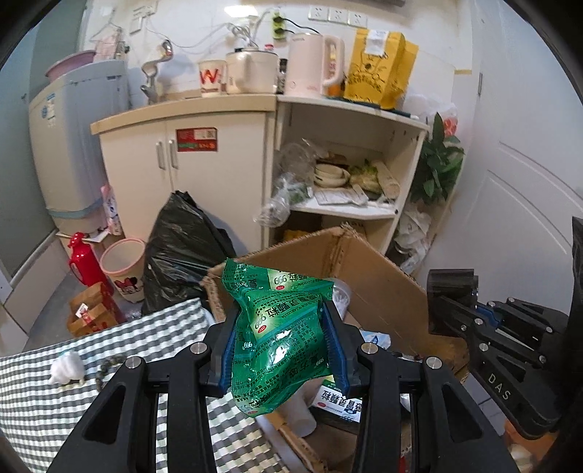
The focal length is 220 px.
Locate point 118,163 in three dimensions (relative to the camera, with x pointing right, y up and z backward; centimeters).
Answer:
(-64.0, 33.4, -65.3)

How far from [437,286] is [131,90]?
1.38m

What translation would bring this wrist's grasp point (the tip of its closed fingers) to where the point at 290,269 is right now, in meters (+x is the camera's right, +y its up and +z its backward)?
(0.011, 0.006, -0.198)

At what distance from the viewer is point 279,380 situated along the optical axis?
8.5 centimetres

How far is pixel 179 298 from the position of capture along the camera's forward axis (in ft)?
2.31

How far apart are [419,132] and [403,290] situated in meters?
0.60

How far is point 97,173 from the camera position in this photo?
69.2 cm

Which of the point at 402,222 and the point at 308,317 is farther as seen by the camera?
the point at 402,222

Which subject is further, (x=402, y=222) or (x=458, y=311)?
(x=402, y=222)

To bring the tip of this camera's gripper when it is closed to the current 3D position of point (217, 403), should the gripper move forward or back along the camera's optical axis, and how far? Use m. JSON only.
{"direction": "forward", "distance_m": 0.079}

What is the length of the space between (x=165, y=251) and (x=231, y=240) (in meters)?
0.25

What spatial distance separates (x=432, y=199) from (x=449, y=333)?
79.6 centimetres

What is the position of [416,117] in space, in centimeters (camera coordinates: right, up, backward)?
(43.7, 43.4, -54.4)

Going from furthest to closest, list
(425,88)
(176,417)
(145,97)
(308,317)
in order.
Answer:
(145,97)
(425,88)
(308,317)
(176,417)

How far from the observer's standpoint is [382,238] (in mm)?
891

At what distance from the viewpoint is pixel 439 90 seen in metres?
0.57

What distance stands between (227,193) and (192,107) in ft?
1.00

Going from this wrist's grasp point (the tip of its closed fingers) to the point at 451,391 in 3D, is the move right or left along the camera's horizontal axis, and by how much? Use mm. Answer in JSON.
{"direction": "right", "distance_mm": 57}

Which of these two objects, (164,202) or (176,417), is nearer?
(176,417)

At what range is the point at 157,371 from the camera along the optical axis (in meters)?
0.07

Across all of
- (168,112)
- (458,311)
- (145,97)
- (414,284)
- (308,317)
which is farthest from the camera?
(145,97)

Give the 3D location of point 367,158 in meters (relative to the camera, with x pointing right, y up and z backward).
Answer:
(0.396, 0.433, -0.944)

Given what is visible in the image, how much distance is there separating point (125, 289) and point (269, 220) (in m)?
0.70

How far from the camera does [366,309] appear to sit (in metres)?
0.35

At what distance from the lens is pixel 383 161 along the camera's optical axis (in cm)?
90.0

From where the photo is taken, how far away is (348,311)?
387 mm

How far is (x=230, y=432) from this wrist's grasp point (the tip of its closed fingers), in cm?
18.7
